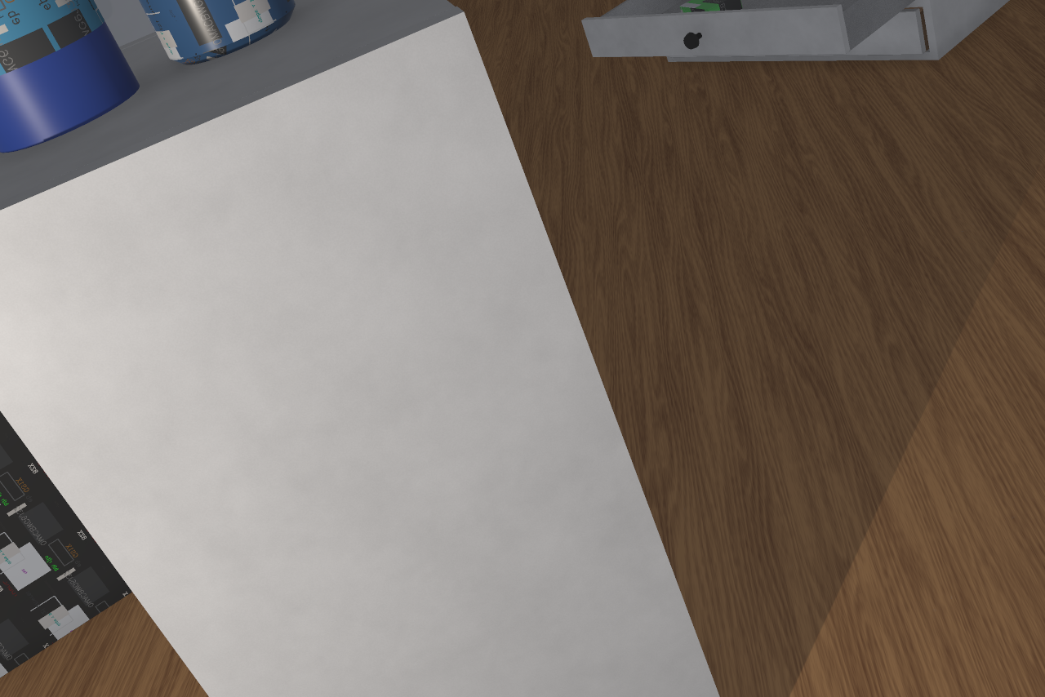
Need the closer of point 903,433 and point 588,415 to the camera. It looks like point 588,415 is nearer.
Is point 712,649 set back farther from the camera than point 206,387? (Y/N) Y.
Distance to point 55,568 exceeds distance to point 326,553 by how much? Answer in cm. Close to 59.6 cm.
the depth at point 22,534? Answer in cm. Looks like 118.6 cm.
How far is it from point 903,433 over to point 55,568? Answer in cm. Estimated: 92.4 cm.
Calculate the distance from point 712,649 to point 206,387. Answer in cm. approx 53.1 cm
